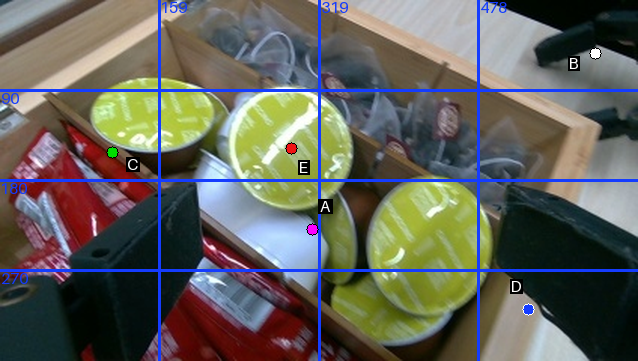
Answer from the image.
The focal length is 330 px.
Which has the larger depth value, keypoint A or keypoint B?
Keypoint B
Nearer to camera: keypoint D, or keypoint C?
Keypoint D
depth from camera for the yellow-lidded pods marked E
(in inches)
5.5 inches
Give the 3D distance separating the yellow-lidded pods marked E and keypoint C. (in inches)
3.1 inches
